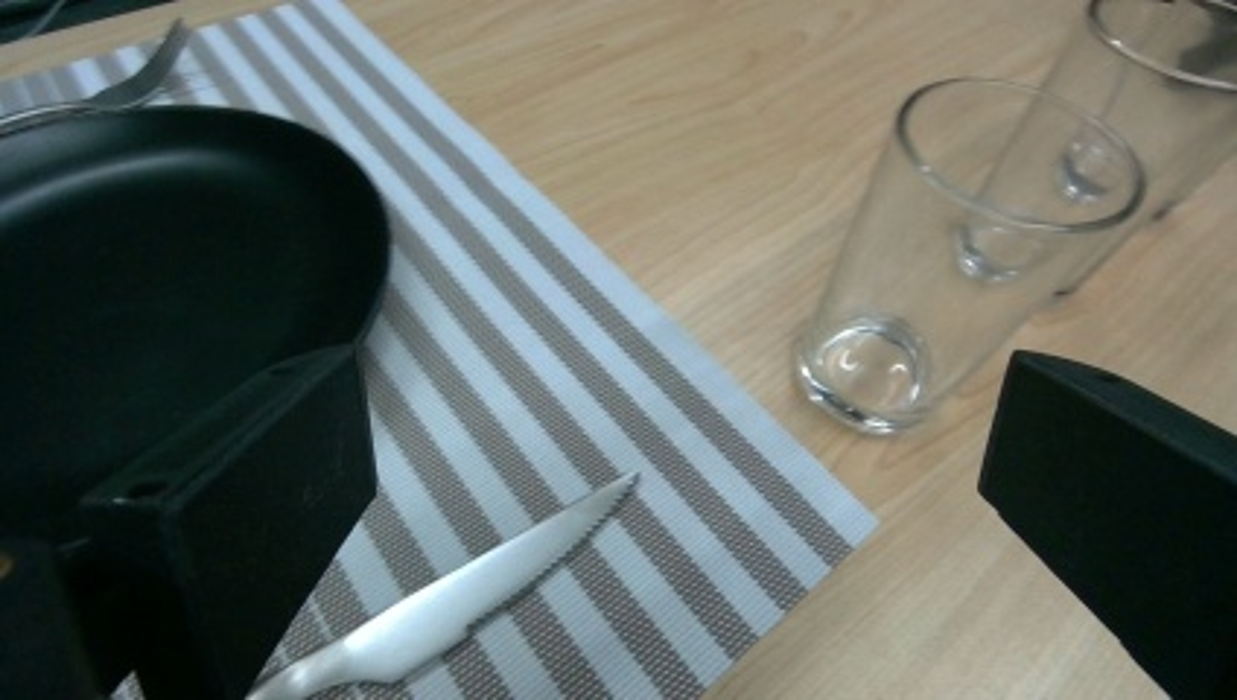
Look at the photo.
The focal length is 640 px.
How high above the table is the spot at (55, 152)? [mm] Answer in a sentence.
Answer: Its height is 23 mm.
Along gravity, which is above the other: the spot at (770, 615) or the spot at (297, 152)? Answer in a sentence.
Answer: It's the spot at (297, 152).
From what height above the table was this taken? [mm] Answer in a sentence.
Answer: It's 209 mm up.
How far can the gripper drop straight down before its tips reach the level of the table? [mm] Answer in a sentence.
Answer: I'd estimate 112 mm.
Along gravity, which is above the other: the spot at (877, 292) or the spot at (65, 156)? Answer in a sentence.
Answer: The spot at (877, 292) is higher.
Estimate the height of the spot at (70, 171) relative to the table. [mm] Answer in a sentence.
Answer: It's 17 mm up.
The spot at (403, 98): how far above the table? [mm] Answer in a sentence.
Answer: It's 0 mm up.
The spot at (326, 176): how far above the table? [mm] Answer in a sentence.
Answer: It's 20 mm up.
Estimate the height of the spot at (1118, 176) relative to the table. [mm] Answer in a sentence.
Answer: It's 105 mm up.
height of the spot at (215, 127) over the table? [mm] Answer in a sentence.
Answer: It's 23 mm up.
